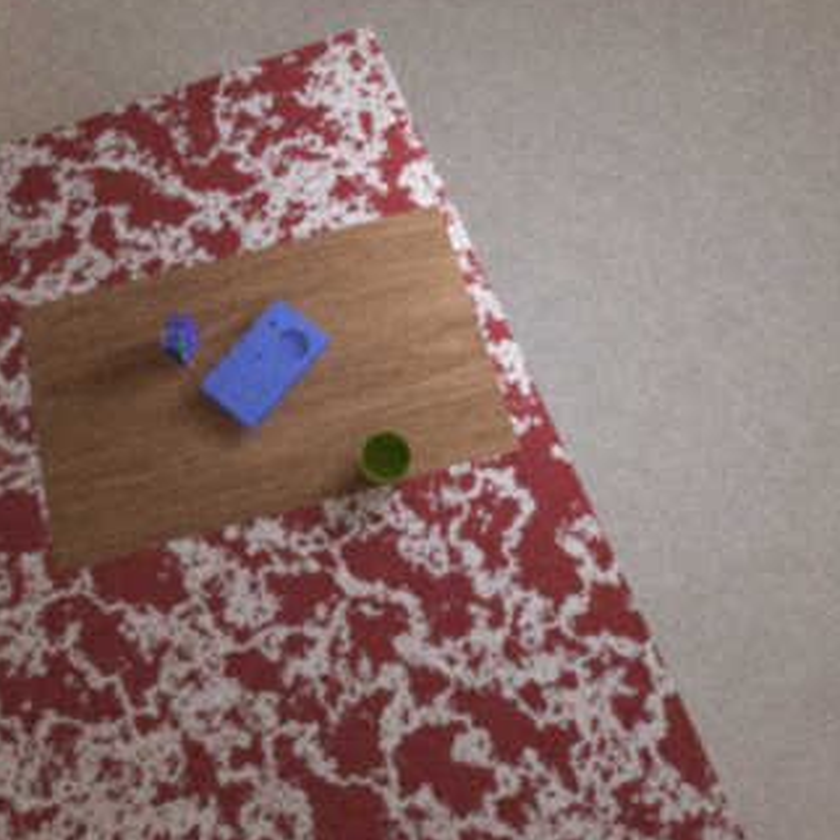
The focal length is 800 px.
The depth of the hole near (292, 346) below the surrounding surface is 10mm.
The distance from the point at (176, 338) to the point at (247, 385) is 104mm.
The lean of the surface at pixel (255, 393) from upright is 89°.
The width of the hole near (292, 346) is 42mm.
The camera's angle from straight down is 13°.
